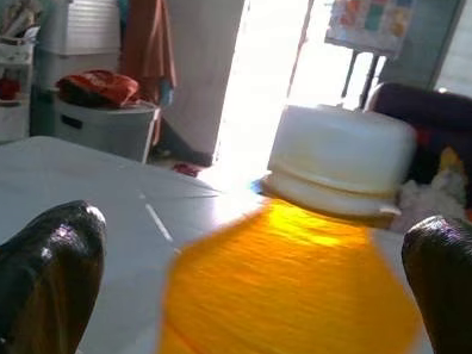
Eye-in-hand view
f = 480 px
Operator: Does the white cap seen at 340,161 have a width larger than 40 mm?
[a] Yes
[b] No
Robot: b
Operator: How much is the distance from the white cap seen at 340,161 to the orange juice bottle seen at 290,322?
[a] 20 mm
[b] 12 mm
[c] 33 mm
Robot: c
